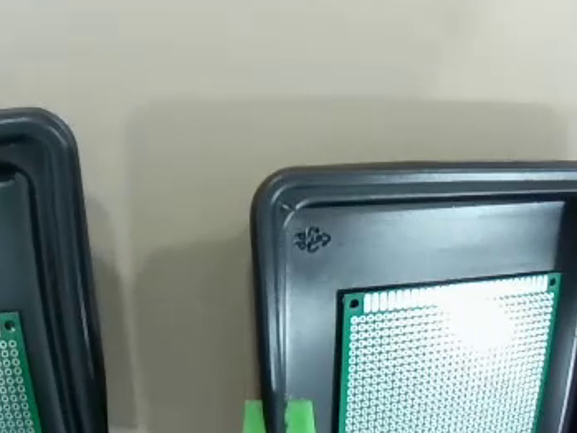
Depth to the surface at [376, 270], please.
154 millimeters
Give me the depth of the surface at [410, 253].
156 millimeters
distance from camera to the surface at [290, 52]?
152 millimeters
How much distance separates the camera from the surface at [493, 399]?
176 millimeters
Please estimate how far the surface at [452, 377] lies from the surface at [270, 369].
71 millimeters
